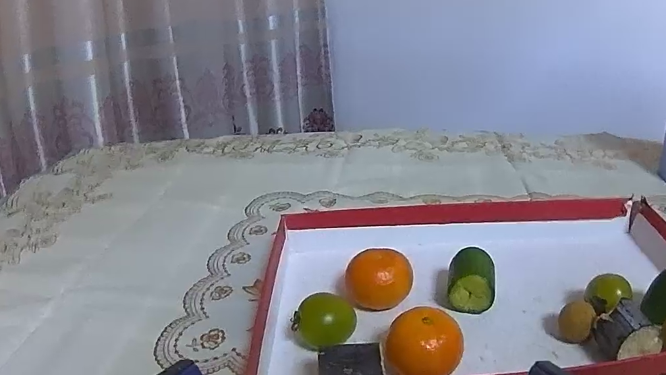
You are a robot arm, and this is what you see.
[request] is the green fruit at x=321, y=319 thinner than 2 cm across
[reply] Nope
